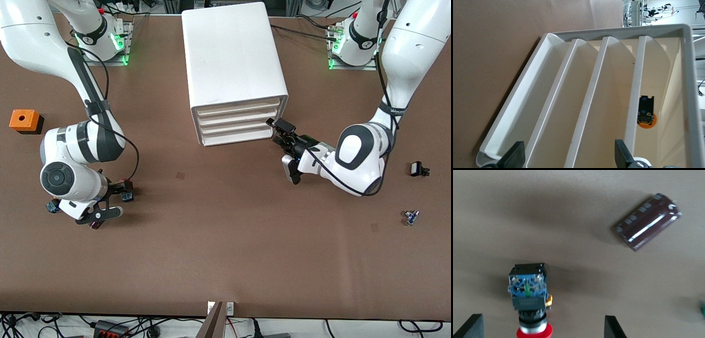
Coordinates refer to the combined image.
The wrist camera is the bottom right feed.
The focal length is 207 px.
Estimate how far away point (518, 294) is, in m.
0.202
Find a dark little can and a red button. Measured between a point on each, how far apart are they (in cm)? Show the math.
Dark little can: pixel (647, 221), depth ~ 18.3 cm
Red button: pixel (528, 304), depth ~ 20.3 cm
Difference across the image ~ 13.4 cm
Depth difference = 20.3 - 18.3 = 2.0 cm
Straight-line distance = sqrt(difference across the image**2 + depth difference**2) = sqrt(13.4**2 + 2.0**2) = 13.5 cm
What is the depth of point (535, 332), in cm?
21.1
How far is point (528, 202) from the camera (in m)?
0.201
